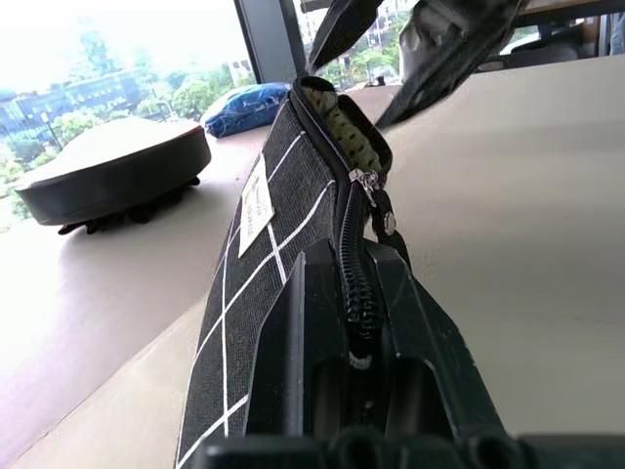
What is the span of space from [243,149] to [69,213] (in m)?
0.242

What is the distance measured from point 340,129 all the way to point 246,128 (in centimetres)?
52.7

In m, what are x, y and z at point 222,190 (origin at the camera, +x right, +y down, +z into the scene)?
(-0.095, -0.053, 0.417)

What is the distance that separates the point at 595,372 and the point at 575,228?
0.105m

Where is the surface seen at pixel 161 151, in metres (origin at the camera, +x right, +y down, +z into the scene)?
(-0.140, -0.082, 0.363)

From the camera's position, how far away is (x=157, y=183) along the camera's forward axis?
367 millimetres

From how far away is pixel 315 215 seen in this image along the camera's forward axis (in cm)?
12.0

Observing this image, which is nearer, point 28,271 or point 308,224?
point 308,224

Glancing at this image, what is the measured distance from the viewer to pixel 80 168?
1.095 feet

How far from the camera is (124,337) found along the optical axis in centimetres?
23.3

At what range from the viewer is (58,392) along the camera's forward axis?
0.204 metres

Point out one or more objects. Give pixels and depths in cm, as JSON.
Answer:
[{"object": "white label", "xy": [256, 204], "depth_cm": 17.2}]

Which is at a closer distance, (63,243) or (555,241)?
(555,241)

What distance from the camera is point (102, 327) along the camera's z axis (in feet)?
0.807

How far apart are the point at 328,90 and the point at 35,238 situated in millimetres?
393

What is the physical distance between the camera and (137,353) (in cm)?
21.8

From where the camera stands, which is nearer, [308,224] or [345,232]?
[345,232]

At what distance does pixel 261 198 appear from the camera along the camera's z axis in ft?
0.552
